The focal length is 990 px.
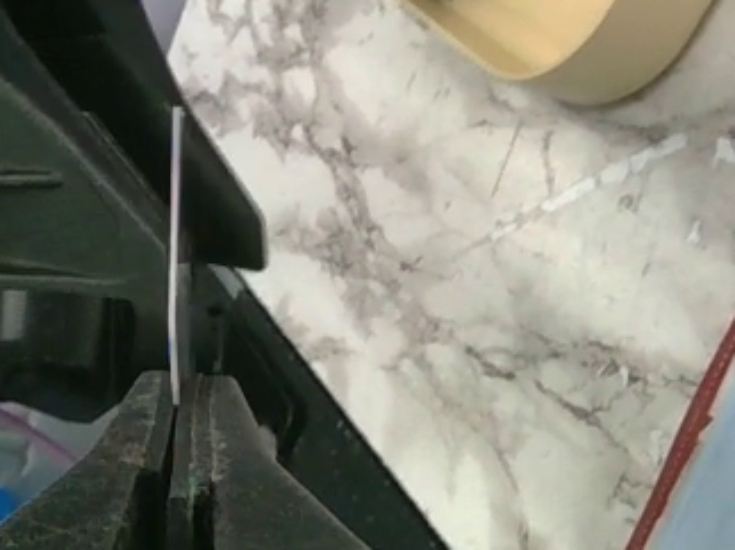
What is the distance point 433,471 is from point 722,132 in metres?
0.169

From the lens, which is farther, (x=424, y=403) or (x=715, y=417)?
(x=424, y=403)

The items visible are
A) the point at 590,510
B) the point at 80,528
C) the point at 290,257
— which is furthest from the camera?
the point at 290,257

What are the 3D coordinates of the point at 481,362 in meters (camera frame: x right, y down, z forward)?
(0.042, 0.034, 0.391)

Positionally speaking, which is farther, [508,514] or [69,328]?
[69,328]

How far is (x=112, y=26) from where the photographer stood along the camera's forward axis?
219 millimetres

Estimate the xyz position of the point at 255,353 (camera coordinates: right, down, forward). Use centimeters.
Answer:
(-6.0, 4.1, 52.0)

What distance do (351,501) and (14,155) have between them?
0.281 m

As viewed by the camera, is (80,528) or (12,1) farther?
(12,1)

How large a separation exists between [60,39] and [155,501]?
0.161 metres

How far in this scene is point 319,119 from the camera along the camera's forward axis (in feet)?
1.719

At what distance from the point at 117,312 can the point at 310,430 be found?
11.7cm

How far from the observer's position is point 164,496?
95mm

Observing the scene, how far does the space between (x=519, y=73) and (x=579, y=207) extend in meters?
0.055

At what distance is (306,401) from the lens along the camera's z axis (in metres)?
0.490

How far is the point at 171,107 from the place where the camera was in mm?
212

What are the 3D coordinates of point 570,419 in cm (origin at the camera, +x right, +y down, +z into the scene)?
(6.8, 4.9, 35.0)

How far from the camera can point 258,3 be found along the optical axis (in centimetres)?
60.7

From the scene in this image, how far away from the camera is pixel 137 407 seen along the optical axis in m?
0.121

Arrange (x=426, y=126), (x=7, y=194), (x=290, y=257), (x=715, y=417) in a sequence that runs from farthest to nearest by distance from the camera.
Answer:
(x=290, y=257) > (x=426, y=126) > (x=715, y=417) > (x=7, y=194)

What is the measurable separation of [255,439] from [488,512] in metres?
0.278

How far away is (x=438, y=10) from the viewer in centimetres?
41.3

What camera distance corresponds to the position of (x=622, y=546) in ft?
1.062
